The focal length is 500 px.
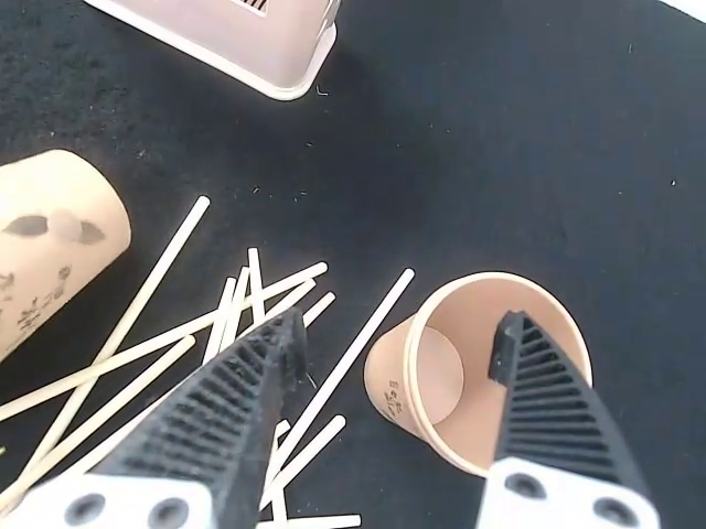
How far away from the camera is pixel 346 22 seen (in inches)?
12.53

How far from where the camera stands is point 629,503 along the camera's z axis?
0.245ft

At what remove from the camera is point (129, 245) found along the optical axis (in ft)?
0.825

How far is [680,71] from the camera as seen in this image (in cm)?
37.8

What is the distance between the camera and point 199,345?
0.245m

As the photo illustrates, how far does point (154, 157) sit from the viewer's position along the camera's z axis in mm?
267

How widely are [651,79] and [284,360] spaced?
374 mm

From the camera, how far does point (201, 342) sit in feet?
0.804

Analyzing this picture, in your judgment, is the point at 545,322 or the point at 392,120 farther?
the point at 392,120

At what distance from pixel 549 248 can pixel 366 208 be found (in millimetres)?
118

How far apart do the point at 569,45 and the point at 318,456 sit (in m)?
0.322

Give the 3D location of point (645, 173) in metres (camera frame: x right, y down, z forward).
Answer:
(0.194, -0.063, 0.343)

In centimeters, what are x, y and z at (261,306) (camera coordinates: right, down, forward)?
(-5.1, 2.1, 25.0)

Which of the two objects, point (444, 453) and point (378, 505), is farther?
point (378, 505)

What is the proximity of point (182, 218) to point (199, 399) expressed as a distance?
0.599 feet

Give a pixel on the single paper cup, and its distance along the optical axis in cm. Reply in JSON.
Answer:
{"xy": [448, 381], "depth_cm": 26.7}

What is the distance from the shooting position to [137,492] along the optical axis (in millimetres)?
75

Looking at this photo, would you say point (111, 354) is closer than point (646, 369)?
Yes
